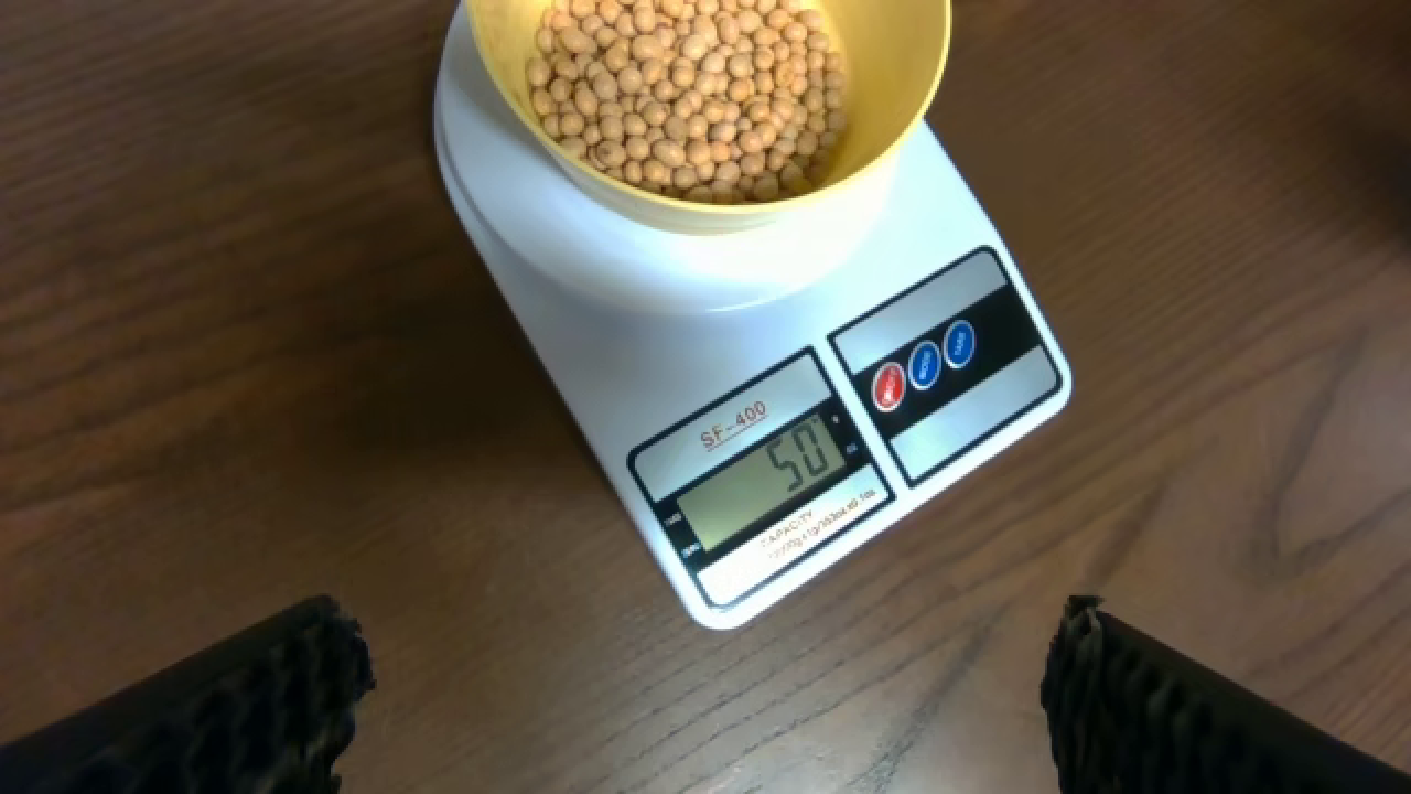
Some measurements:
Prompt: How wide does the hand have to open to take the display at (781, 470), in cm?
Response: 1.8 centimetres

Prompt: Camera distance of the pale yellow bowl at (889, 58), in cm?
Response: 19.8 centimetres

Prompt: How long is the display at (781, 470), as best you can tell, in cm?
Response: 5.0 centimetres

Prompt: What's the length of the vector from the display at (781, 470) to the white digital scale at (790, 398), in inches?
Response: 0.9 inches

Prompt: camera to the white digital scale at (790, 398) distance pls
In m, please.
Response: 0.221 metres

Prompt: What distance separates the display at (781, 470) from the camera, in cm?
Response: 21.9 centimetres

